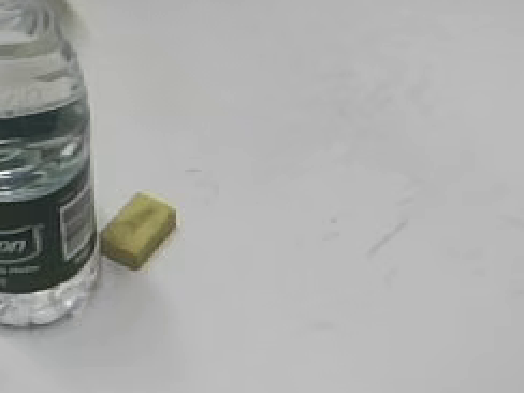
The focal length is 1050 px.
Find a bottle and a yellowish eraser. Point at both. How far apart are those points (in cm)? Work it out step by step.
Bottle: pixel (7, 117), depth ~ 35.5 cm
Yellowish eraser: pixel (147, 220), depth ~ 45.8 cm
Difference across the image ~ 5.1 cm
Depth difference = 45.8 - 35.5 = 10.3 cm
Distance = sqrt(difference across the image**2 + depth difference**2) = sqrt(5.1**2 + 10.3**2) = 11.5 cm
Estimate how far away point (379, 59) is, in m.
0.569
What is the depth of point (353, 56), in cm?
56.9
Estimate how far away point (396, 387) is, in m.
0.423
